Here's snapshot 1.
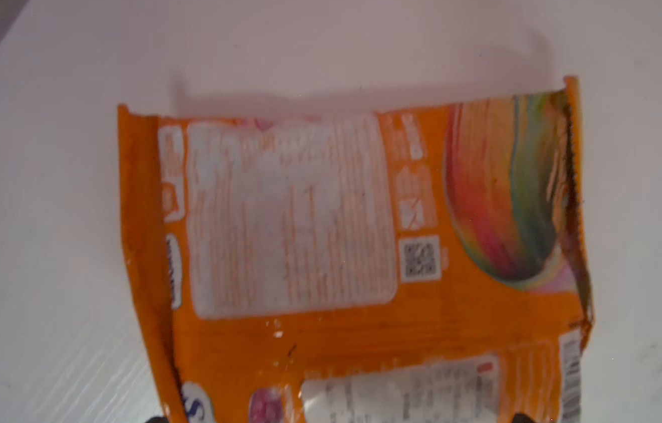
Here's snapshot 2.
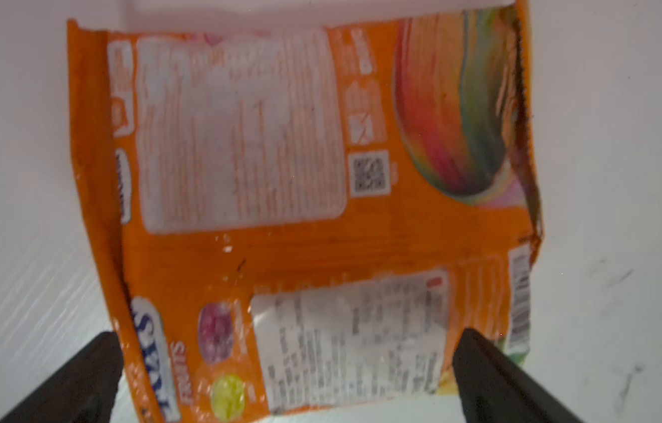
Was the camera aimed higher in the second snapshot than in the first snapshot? no
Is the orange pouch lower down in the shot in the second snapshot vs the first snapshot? no
